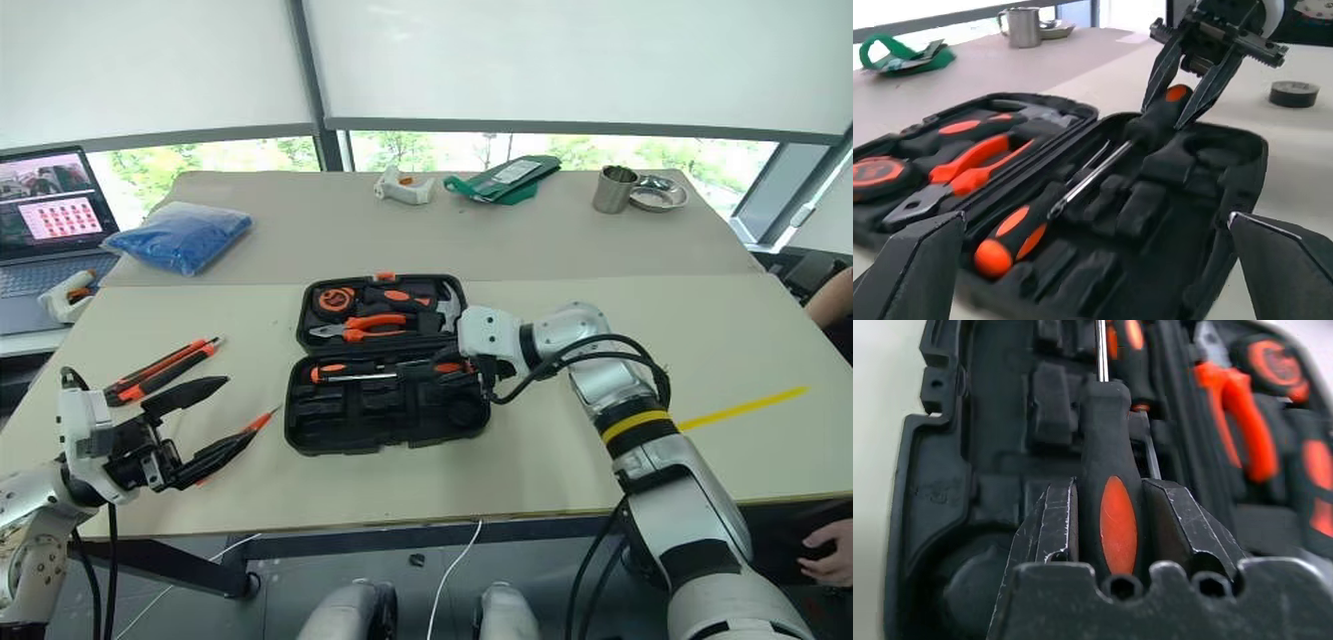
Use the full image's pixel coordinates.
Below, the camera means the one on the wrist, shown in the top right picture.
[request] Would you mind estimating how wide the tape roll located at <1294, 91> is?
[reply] Width-wise, the tape roll located at <1294, 91> comes in at 1.9 inches.
